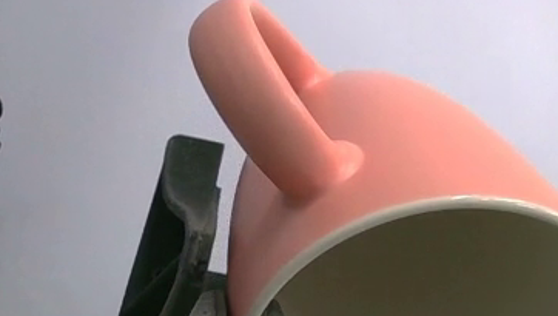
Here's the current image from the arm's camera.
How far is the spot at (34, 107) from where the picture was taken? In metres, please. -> That's 0.796 m.
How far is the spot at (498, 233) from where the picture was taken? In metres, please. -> That's 0.160 m.
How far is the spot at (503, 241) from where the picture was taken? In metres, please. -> That's 0.159 m.
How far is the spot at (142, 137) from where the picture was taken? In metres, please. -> That's 0.803 m.
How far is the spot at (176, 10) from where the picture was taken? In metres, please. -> That's 0.809 m.
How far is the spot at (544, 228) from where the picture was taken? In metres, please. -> That's 0.143 m.
